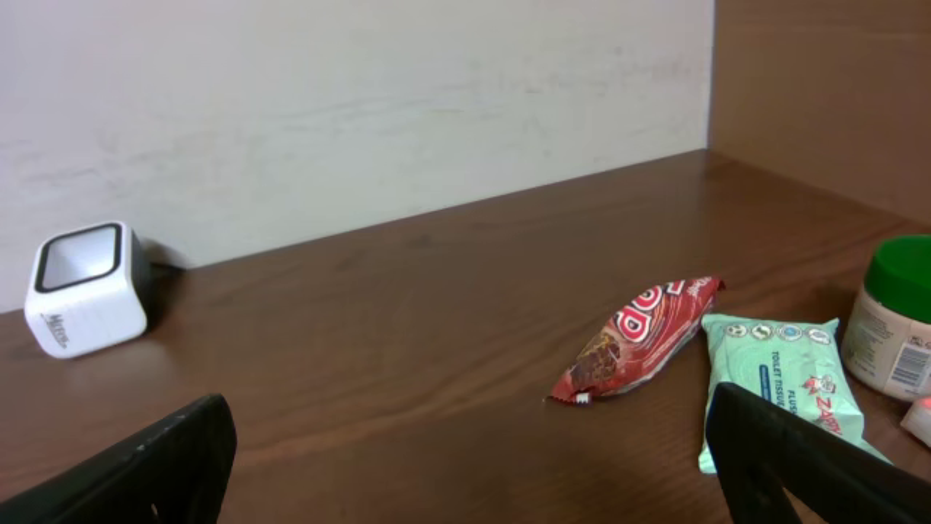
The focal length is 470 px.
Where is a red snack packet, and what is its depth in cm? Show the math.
Location: (637, 338)
Edge pixels: (613, 316), (663, 365)
Span in pixels = √((663 - 613)² + (365 - 316)²) = 70 px
Actual span ≈ 4.8 cm
Depth = focal length · actual span / span in pixels = 470 · 4.8 / 70 = 32.2 cm
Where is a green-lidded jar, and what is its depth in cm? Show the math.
Location: (895, 316)
Edge pixels: (886, 240), (886, 393)
Span in pixels = 393 - 240 = 153 px
Actual span ≈ 9.4 cm
Depth = focal length · actual span / span in pixels = 470 · 9.4 / 153 = 28.9 cm
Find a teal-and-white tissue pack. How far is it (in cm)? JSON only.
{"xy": [780, 382], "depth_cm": 28.3}
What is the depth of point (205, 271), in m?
0.573
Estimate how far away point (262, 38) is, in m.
0.493
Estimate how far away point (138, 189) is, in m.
0.525
